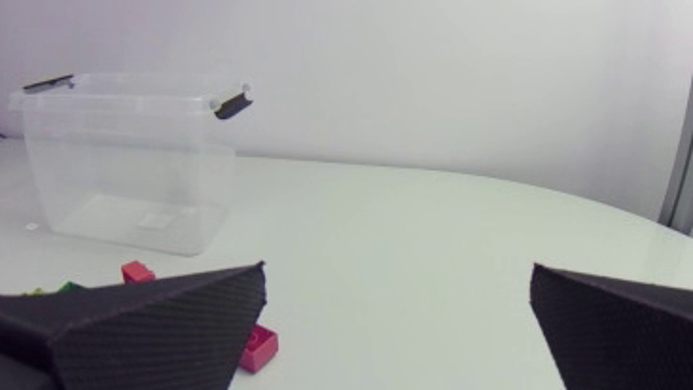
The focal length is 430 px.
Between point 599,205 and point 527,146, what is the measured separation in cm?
19.7

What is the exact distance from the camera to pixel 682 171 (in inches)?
22.26

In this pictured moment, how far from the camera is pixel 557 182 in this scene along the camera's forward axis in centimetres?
81.7

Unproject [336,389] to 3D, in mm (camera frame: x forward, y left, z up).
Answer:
(300, 11, -145)

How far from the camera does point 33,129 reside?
391 mm

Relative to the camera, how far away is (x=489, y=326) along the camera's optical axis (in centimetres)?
37.0

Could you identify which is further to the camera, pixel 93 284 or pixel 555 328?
pixel 93 284

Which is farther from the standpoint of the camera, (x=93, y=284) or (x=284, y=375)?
(x=93, y=284)

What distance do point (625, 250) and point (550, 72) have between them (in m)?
0.395

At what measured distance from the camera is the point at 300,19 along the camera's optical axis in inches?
28.69

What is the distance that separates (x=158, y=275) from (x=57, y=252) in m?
0.149

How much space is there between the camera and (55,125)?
0.389 m

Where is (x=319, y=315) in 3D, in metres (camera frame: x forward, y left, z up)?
(0.383, 0.027, -0.109)

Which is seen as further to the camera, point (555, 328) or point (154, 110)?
point (154, 110)

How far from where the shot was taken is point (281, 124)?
80.3 centimetres

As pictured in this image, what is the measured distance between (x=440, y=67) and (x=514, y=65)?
14.3 cm

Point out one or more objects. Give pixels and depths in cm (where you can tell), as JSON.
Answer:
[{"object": "container", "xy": [133, 158], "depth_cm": 40.8}, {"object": "red brick", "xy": [256, 343]}]

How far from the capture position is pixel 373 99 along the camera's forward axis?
77.6 cm
